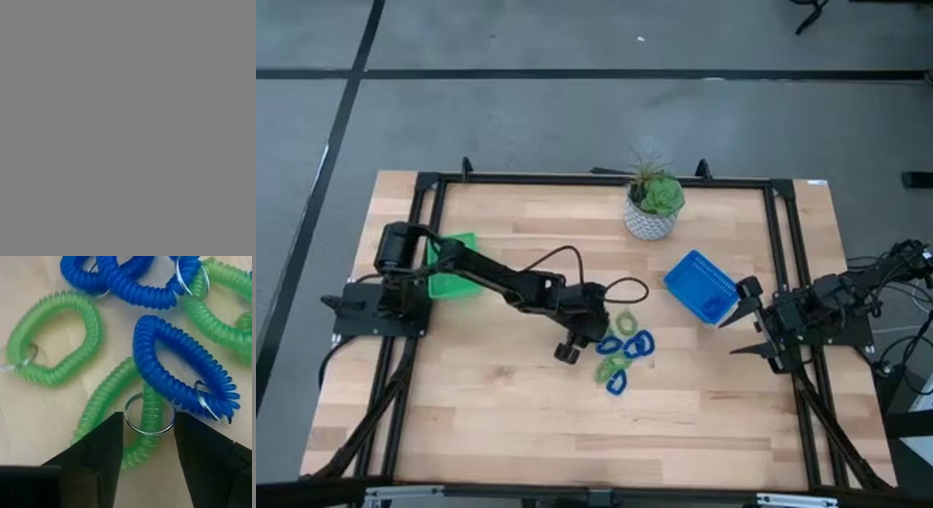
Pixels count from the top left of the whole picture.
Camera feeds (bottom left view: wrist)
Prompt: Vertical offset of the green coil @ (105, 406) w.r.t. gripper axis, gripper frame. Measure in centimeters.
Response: up by 1.5

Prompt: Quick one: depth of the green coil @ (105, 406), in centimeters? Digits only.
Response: 9.3

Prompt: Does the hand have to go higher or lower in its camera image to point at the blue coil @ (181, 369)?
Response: up

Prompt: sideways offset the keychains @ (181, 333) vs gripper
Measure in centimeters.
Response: right by 1.1

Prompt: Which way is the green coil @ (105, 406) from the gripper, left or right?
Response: left

